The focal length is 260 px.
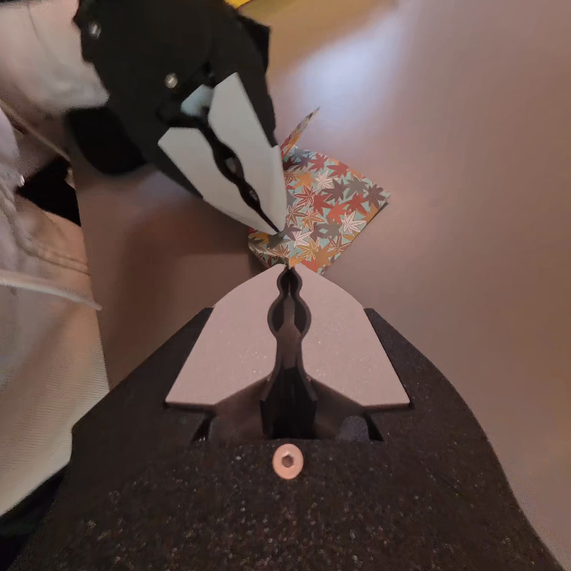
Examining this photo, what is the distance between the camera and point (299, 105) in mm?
241

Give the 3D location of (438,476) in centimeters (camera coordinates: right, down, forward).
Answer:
(2.9, 3.6, 4.8)

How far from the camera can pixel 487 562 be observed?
0.038 m

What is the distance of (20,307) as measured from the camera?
0.575ft

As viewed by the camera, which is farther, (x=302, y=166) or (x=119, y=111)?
(x=302, y=166)

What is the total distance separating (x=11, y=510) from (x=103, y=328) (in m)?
0.164

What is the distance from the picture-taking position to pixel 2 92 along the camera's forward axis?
23.0 cm

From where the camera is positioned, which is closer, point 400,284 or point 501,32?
point 400,284

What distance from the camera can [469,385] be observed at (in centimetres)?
13.9

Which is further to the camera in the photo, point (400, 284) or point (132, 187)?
point (132, 187)

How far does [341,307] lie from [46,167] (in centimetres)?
44.4

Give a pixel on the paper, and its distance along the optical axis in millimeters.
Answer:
(328, 209), 195 millimeters

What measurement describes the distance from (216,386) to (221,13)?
6.75 inches

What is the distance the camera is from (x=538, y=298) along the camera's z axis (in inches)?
5.75

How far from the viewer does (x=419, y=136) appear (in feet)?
0.663

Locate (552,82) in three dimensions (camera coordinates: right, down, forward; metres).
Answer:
(0.210, -0.160, 0.195)

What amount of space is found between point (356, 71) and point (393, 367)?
0.286 meters

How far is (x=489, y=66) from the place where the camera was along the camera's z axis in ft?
0.696
